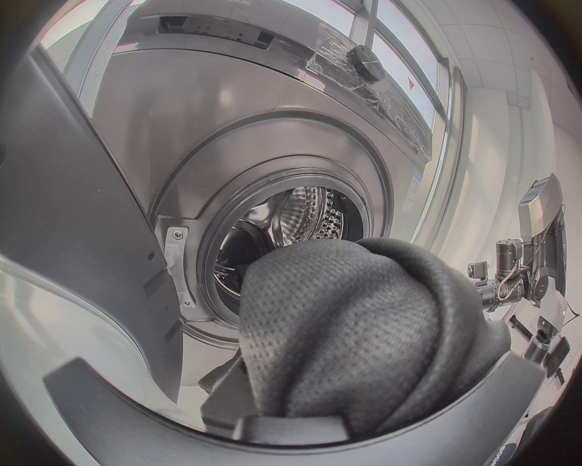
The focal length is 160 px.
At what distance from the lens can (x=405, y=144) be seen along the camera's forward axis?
9.24 inches

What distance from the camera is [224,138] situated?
135 millimetres

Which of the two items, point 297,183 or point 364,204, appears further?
point 364,204

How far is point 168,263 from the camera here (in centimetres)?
15.6

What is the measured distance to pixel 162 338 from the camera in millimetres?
118

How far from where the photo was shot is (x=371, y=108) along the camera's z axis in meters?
0.174

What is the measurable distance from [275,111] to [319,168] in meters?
0.091

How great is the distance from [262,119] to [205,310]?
0.276m

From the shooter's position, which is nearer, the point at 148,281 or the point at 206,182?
the point at 148,281

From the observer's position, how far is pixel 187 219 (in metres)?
0.157

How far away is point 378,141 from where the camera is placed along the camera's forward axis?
209 millimetres

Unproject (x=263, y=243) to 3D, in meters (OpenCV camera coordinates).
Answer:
(-0.094, 0.037, 0.546)

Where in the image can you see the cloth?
[352, 327]

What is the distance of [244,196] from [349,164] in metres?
0.160

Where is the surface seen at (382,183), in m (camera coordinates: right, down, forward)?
(0.173, -0.092, 0.261)

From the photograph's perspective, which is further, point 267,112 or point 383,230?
point 383,230

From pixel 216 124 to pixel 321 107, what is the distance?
0.394ft

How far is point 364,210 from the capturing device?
26.6 cm
